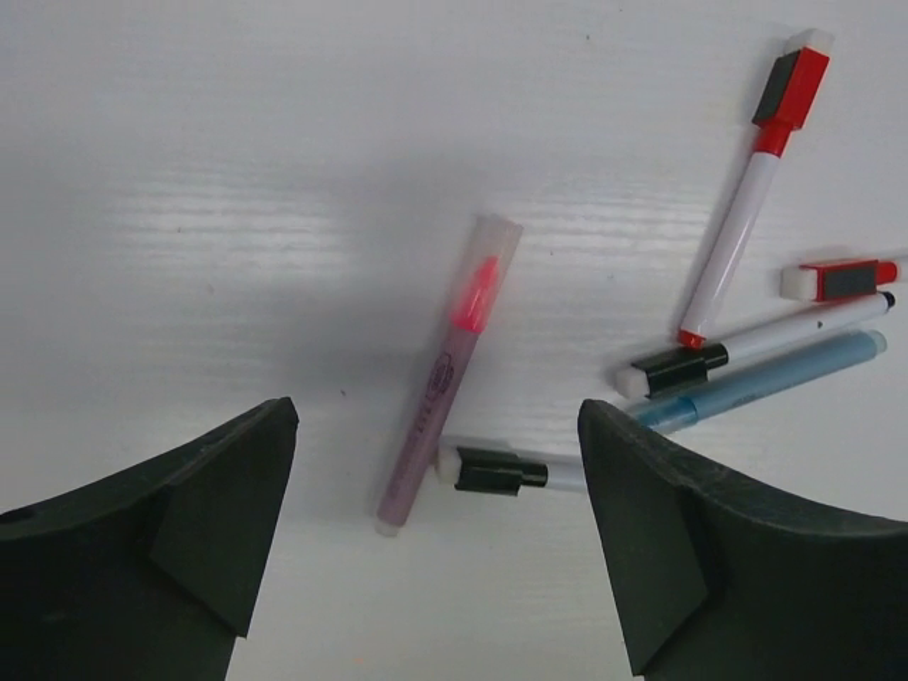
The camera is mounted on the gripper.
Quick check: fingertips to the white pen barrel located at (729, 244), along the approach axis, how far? 7.1 cm
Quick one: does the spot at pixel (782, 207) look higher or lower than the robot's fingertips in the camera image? Higher
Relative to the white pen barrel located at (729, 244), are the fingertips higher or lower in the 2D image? Lower
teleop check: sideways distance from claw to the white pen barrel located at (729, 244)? Right: 10.3 cm
